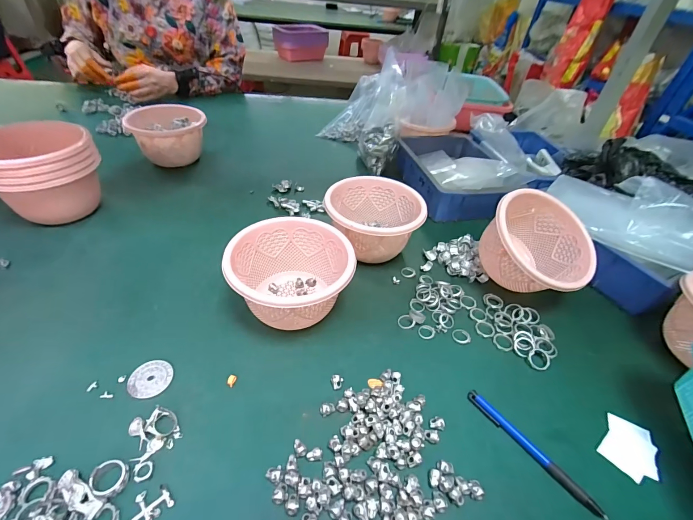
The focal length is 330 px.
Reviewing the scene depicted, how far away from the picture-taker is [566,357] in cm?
40.9

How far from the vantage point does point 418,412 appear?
33.9cm

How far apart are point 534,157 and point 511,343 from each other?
1.751ft

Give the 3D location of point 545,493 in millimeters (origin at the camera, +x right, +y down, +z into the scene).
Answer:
(181, 212, 300)

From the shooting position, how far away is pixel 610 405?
37.0 centimetres

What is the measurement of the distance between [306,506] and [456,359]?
8.88 inches

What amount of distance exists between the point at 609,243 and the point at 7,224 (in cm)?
90.9

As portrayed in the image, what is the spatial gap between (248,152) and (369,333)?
54.9cm

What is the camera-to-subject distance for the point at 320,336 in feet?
1.32

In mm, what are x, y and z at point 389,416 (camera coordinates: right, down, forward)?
(43, 158, 333)

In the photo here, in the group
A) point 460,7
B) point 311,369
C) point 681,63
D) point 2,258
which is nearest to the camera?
point 311,369

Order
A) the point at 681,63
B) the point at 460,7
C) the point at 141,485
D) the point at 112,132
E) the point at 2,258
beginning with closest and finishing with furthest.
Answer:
the point at 141,485 → the point at 2,258 → the point at 112,132 → the point at 460,7 → the point at 681,63

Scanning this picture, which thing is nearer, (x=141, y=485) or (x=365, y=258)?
(x=141, y=485)

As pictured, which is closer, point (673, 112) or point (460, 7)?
point (460, 7)

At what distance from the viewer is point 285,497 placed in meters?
0.28

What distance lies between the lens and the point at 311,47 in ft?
6.18

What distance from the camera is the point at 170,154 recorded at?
0.65m

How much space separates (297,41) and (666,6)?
1.70m

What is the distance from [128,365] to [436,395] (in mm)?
340

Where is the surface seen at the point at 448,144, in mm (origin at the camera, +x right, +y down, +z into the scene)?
(233, -264, 754)

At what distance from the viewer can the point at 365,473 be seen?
0.29 m

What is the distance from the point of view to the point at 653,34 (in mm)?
610

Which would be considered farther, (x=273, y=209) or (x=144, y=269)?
(x=273, y=209)
